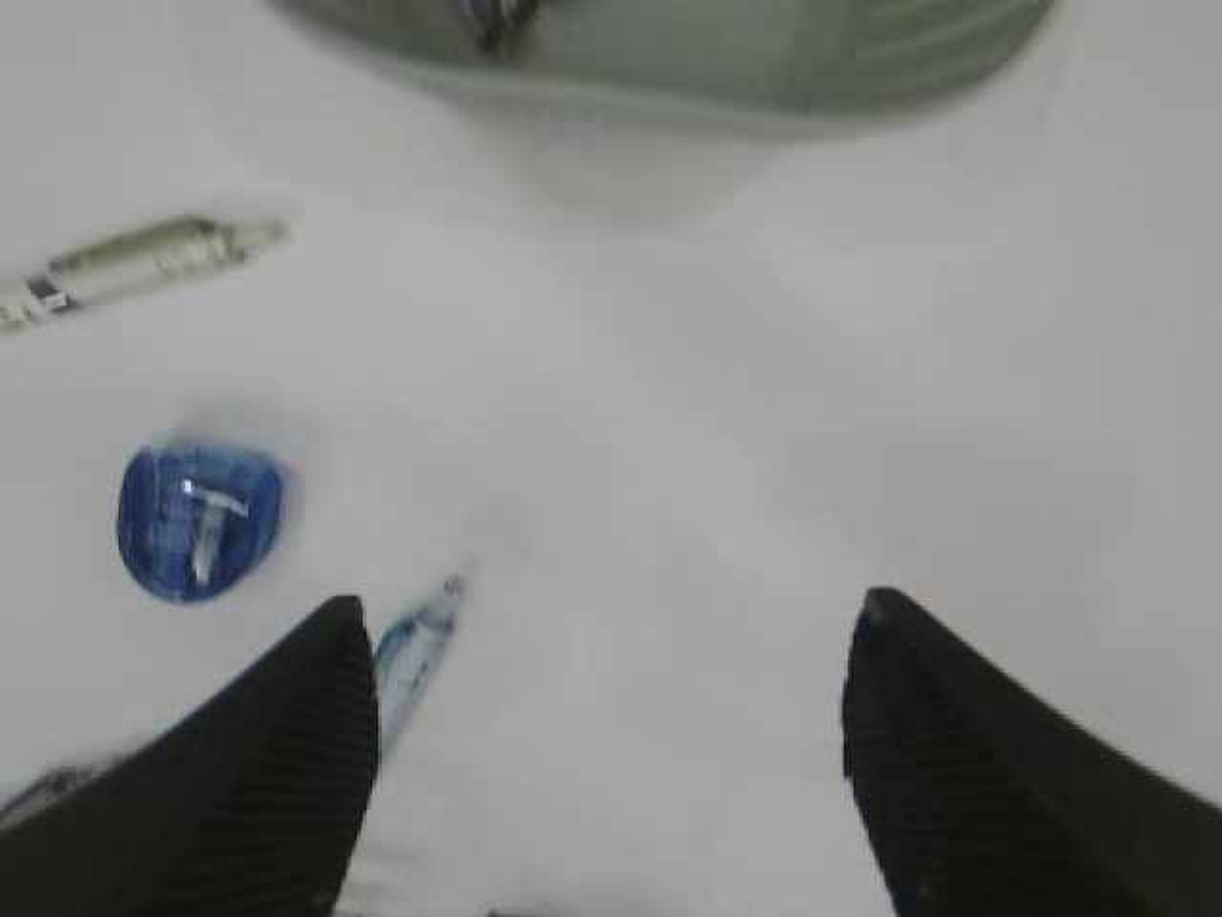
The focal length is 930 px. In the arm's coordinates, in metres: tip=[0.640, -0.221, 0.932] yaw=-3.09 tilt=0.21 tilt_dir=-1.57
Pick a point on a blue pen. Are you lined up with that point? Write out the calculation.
Blue pen: pixel (413, 644)
Spot straight below the gripper: (591, 407)
Offset right in the picture ≈ -0.049 m
Offset up in the picture ≈ -0.064 m
Picture right, in the arm's axes = (cos(yaw), sin(yaw)) = (cos(-3.09), sin(-3.09)) = (-0.999, -0.052)
Picture up, in the arm's axes = (-sin(yaw), cos(yaw)) = (0.052, -0.999)
Move = offset right × picture right + offset up × picture up = -0.049 × (-0.999, -0.052) + (-0.064) × (0.052, -0.999) = (0.046, 0.066) m
New position = tip + move = (0.640, -0.221) + (0.046, 0.066) = (0.686, -0.155) m
Length of the move = √(0.046² + 0.066²) = 0.080 m
Lined up (within 0.02 m)? 0.080 ≥ 0.02, so no
